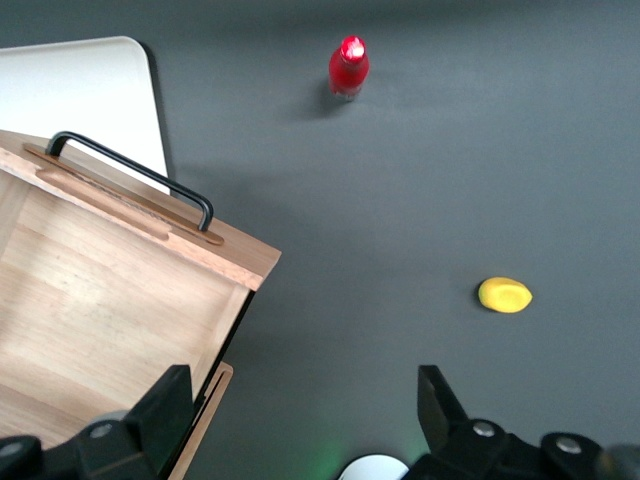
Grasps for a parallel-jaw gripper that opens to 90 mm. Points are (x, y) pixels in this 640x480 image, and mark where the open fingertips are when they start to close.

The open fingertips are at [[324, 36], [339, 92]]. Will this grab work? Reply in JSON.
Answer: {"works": false, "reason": "slips"}

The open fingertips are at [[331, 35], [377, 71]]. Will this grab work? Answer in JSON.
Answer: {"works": true}

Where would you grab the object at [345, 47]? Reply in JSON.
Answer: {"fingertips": [[329, 54], [373, 67]]}

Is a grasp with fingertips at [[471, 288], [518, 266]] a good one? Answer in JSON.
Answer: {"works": false, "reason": "slips"}

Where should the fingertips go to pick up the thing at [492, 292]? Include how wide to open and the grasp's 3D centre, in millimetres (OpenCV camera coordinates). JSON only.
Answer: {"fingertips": [[499, 314], [503, 270]], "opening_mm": 77, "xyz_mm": [299, 89, 649]}

